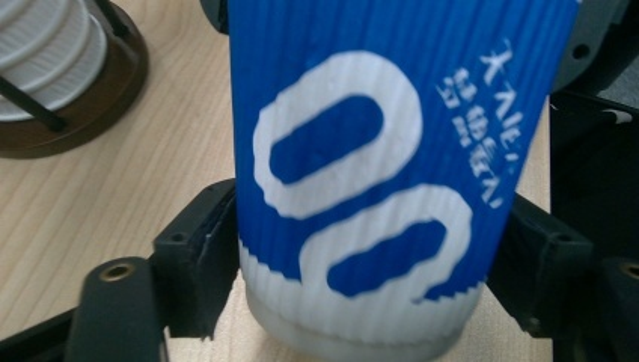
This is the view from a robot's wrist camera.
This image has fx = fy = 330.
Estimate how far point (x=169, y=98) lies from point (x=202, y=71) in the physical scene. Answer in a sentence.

The 3D distance between point (x=202, y=71) and point (x=169, y=98) comes to 2.5 cm.

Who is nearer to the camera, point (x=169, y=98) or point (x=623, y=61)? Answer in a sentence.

For point (x=169, y=98) versus point (x=623, y=61), closer to the camera is point (x=169, y=98).

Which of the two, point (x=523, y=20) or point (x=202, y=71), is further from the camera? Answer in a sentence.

Looking at point (x=523, y=20) and point (x=202, y=71), the one further back is point (x=202, y=71).

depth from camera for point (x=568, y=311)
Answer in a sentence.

In camera coordinates, point (x=568, y=311) has a depth of 6.7 cm.

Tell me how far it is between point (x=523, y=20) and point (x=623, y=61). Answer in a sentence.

A straight line from point (x=523, y=20) to point (x=623, y=61) would be 45.8 cm long.

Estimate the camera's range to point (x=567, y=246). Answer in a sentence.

The camera sees point (x=567, y=246) at a depth of 6.3 cm.

